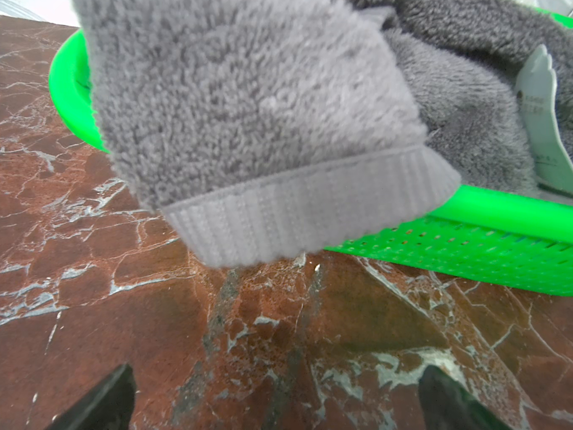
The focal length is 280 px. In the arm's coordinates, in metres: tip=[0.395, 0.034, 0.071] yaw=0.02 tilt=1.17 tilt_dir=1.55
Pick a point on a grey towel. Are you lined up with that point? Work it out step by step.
Grey towel: at (262, 128)
Where the gripper would land if it went straight down: (258, 410)
Offset right in the image ≈ -0.007 m
Offset up in the image ≈ 0.039 m
Image right, in the arm's axes = (cos(yaw), sin(yaw)) = (cos(0.02), sin(0.02)) = (1.000, 0.020)
Image up, in the arm's axes = (-sin(yaw), cos(yaw)) = (-0.020, 1.000)
Move = offset right × image right + offset up × image up = -0.007 × (1.000, 0.020) + 0.039 × (-0.020, 1.000) = (-0.008, 0.039) m
New position = tip + move = (0.395, 0.034) + (-0.008, 0.039) = (0.387, 0.073) m
Distance to move = √((-0.008)² + 0.039²) = 0.040 m
Lined up (within 0.02 m)? 0.040 ≥ 0.02, so no
